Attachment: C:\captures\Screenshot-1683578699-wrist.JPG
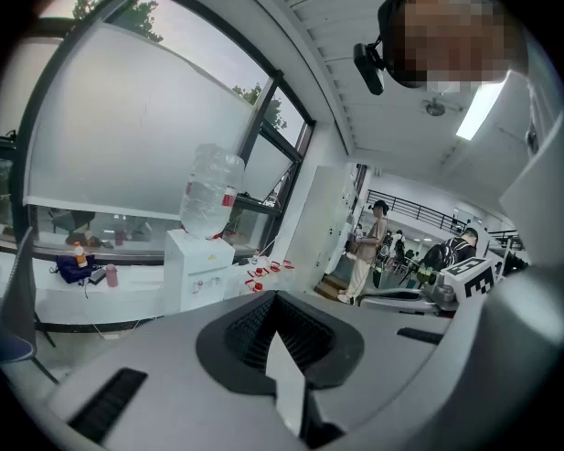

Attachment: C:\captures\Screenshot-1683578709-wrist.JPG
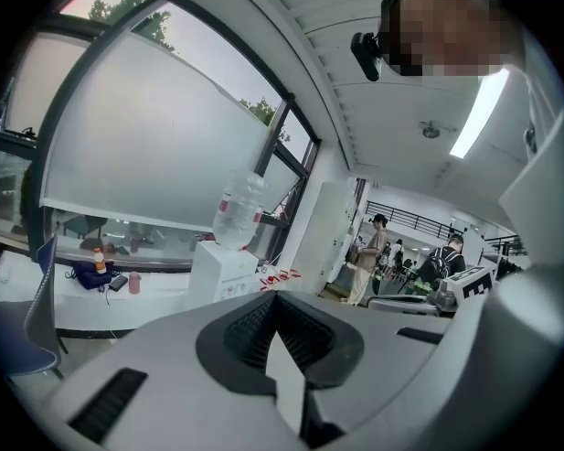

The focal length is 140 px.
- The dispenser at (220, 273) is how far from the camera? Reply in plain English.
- Depth: 0.63 m.
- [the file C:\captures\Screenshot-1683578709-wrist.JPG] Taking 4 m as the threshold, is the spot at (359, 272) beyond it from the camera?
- no
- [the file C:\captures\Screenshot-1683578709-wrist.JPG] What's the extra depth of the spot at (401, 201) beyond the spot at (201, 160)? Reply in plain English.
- Roughly 4.57 m farther from the camera.
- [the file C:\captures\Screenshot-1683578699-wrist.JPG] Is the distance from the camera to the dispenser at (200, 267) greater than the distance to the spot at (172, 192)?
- no
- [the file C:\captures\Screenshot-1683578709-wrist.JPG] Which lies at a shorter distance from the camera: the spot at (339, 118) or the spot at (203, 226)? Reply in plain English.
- The spot at (203, 226) is the nearer one.
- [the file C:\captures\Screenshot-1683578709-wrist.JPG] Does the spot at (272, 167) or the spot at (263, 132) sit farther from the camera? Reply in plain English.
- The more distant is the spot at (272, 167).
